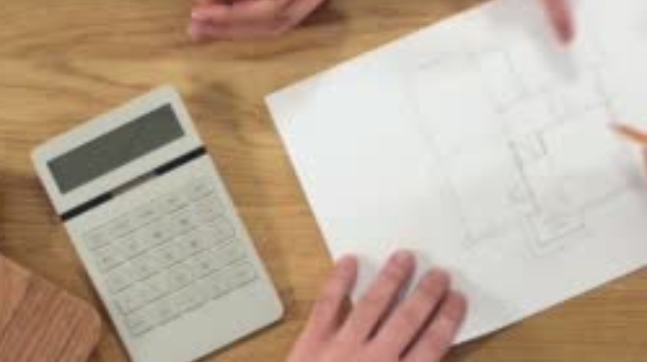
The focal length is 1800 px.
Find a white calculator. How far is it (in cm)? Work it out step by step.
Position in the image: (159, 234)
Edge pixels: (99, 117), (216, 350)
Span in the image = √((216 − 99)² + (350 − 117)²) = 261 px
Physical span ≈ 18.1 cm
Distance = focal length × physical span / span in the image = 1800 × 18.1 / 261 = 124.8 cm
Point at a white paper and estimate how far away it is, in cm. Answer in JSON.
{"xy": [511, 138], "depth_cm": 125.4}
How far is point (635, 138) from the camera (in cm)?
124.1
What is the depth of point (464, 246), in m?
1.25
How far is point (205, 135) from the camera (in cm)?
126.4
